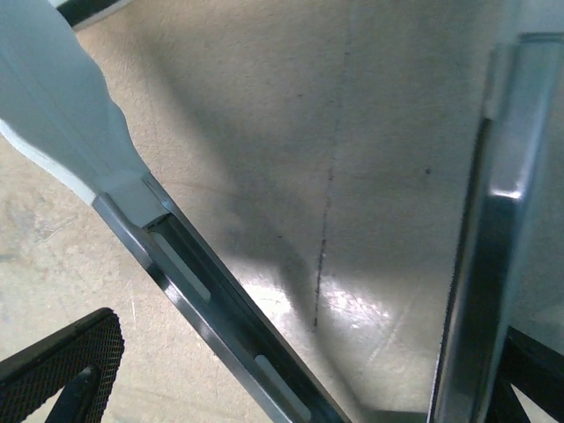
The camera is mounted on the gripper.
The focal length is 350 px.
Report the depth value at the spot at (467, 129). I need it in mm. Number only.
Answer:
85
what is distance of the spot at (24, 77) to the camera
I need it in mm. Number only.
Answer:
75
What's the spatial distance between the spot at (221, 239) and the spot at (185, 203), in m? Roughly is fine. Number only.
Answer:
0.02
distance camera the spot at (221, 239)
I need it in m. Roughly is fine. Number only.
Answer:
0.12
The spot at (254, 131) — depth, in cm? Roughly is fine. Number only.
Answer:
10
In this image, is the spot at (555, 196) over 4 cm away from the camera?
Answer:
Yes.
